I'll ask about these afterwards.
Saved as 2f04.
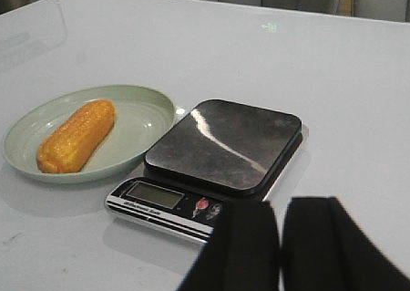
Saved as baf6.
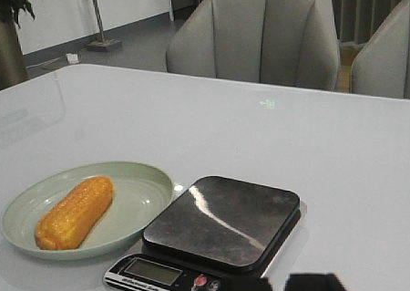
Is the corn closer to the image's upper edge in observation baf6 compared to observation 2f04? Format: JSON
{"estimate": "no"}
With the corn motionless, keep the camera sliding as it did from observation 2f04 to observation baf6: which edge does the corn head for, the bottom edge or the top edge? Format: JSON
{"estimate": "the bottom edge"}
